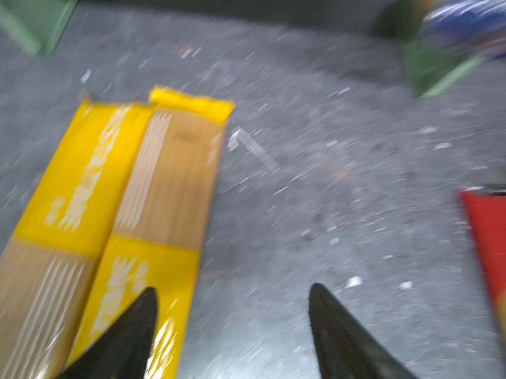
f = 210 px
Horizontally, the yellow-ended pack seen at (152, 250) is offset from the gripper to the left.
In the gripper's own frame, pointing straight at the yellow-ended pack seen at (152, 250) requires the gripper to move down.
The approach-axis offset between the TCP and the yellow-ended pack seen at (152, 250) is 7.8 cm.
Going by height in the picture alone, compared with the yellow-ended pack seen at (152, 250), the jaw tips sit lower.
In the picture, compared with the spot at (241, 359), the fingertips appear higher.
